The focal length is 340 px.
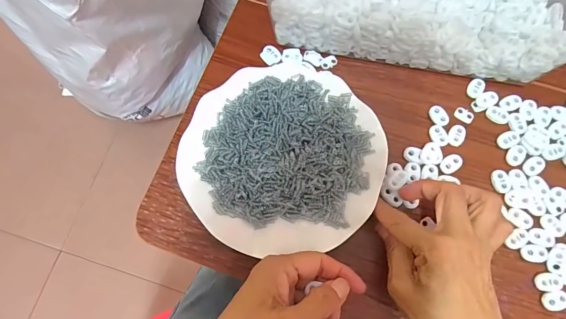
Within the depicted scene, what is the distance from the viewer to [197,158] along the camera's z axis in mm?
324

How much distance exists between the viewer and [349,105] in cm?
33.7

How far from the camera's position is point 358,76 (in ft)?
1.234

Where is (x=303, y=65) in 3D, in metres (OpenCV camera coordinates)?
(0.022, -0.101, 0.366)

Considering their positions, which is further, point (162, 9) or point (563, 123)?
point (162, 9)

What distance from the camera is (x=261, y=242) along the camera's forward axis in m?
0.299

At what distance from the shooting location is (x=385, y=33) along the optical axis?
325mm

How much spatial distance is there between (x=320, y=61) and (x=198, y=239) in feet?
0.730

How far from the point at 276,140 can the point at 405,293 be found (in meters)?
0.173

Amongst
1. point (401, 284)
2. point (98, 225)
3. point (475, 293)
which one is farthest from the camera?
point (98, 225)

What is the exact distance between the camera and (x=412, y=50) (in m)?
0.343

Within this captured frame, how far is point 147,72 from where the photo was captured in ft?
2.239

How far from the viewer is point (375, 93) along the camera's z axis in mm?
372

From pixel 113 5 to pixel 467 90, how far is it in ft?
1.639

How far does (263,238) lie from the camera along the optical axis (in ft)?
0.995

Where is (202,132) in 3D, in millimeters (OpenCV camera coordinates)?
(-78, -26, 331)

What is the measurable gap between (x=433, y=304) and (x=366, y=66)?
0.812ft

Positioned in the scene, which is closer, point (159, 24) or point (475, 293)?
point (475, 293)

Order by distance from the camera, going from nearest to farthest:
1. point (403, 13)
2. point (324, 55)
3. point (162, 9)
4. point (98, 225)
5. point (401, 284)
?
point (401, 284) < point (403, 13) < point (324, 55) < point (162, 9) < point (98, 225)

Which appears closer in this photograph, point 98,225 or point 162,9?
point 162,9

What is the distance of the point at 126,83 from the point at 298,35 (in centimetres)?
43.8

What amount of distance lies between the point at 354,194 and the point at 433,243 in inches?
3.23

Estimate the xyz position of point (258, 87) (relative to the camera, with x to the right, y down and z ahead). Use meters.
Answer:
(-0.024, -0.071, 0.337)
